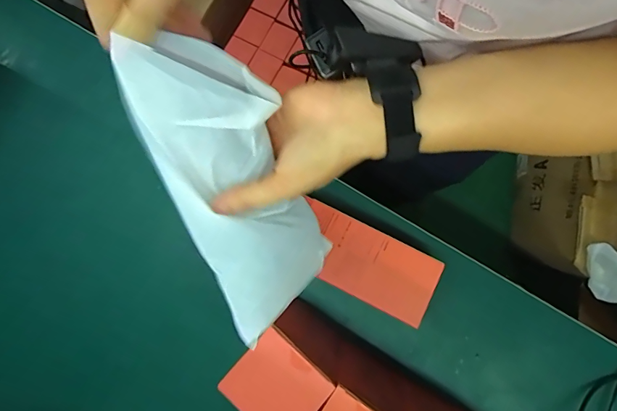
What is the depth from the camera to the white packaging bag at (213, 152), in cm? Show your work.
Opposite edges: (113, 32), (265, 330)
True size parallel to the image plane ≈ 24.8 cm
Apparent size = √((265 − 113)² + (330 − 32)²) = 335 px
Focal length ≈ 410 px
Depth = focal length × true size ÷ apparent size = 410 × 24.8 ÷ 335 = 30.4 cm
